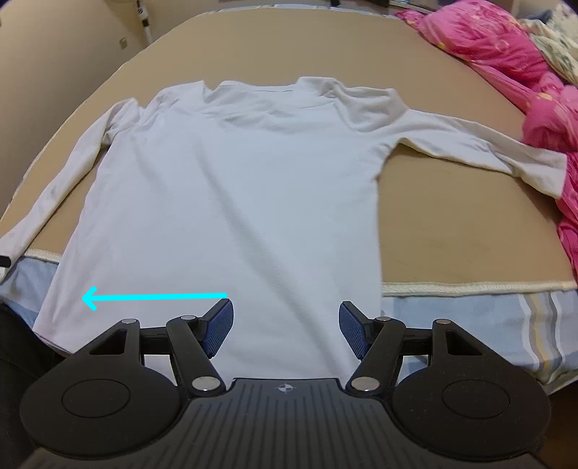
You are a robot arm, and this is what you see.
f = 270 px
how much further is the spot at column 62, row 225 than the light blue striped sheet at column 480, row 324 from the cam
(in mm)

65 millimeters

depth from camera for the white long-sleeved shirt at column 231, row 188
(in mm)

347 millimeters

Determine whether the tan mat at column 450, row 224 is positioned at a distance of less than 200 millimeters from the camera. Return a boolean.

false

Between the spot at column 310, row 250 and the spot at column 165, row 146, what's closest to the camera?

the spot at column 310, row 250

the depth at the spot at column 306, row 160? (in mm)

384 millimeters

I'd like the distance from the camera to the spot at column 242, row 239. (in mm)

308 millimeters

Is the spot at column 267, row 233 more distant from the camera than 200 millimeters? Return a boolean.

true

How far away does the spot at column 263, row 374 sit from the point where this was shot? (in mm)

236 millimeters

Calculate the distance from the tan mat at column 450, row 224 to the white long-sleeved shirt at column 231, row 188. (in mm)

310 millimeters

